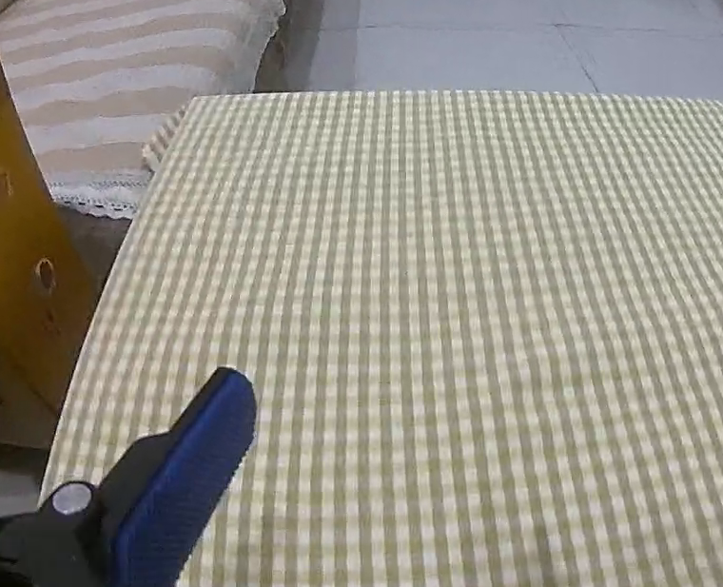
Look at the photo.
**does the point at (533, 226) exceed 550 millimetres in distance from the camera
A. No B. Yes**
A

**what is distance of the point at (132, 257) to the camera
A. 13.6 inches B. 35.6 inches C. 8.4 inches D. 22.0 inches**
A

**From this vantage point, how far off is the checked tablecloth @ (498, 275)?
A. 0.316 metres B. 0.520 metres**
A

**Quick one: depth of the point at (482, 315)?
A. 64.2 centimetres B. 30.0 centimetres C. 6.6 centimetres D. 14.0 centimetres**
B

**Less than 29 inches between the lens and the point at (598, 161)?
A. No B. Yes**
B

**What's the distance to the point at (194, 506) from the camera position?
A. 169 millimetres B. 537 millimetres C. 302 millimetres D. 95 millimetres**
D

